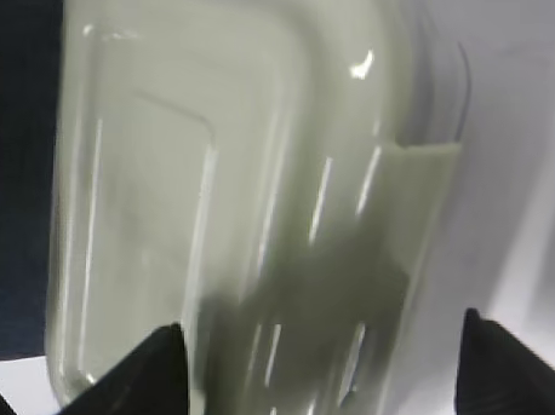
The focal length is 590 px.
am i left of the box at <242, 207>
No.
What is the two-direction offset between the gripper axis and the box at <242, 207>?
0.6 in left, then 1.2 in up.
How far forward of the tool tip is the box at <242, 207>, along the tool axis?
0.3 in forward.
